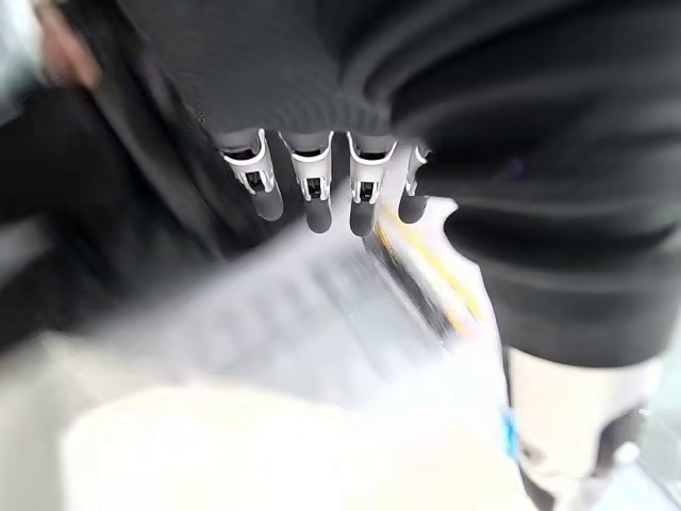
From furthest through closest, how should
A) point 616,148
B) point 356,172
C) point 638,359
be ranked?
point 356,172, point 638,359, point 616,148

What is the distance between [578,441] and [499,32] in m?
0.101

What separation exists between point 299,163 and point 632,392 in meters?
0.127

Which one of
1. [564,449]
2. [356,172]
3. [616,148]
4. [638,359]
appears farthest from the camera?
[356,172]

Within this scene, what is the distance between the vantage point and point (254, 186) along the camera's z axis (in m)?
0.140

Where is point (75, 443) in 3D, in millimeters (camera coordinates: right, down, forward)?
(-125, 78, 151)

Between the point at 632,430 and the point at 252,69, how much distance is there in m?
0.119

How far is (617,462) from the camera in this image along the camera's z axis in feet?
0.291

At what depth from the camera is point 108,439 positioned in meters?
0.153

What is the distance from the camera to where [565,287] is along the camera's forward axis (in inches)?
2.45

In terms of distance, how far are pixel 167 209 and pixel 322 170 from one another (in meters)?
0.417

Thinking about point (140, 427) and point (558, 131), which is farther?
point (140, 427)

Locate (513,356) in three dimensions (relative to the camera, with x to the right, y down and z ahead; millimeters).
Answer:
(44, 21, 87)

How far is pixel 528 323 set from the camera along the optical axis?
0.248 feet

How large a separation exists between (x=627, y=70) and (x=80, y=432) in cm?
21.7

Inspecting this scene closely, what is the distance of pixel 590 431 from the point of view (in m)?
0.087

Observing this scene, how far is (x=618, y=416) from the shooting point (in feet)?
0.269

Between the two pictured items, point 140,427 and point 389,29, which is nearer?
point 389,29

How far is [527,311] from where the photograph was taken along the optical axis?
0.074 meters

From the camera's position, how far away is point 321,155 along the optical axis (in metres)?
0.130

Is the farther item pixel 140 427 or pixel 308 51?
pixel 140 427

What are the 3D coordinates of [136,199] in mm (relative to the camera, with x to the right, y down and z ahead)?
(-287, -102, 451)

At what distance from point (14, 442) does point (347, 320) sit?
0.478m
